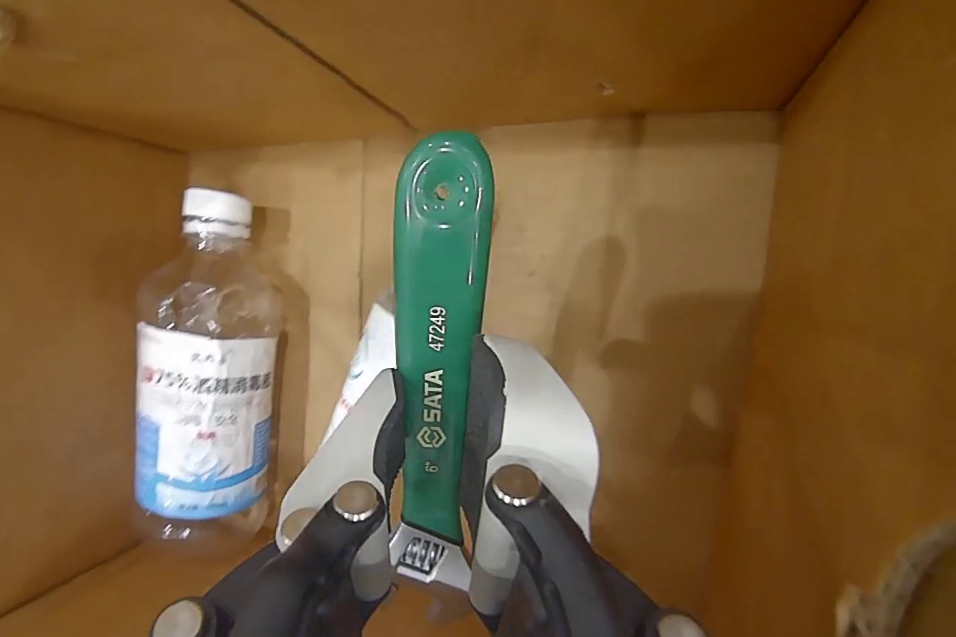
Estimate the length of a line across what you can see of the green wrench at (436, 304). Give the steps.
True size: about 10.6 cm
Opposite edges: (418, 528), (450, 132)
Apparent size = sqrt((450 - 418)^2 + (528 - 132)^2) = 397 px
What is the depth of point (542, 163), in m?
0.195
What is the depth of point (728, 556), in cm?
16.9
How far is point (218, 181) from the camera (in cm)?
26.1
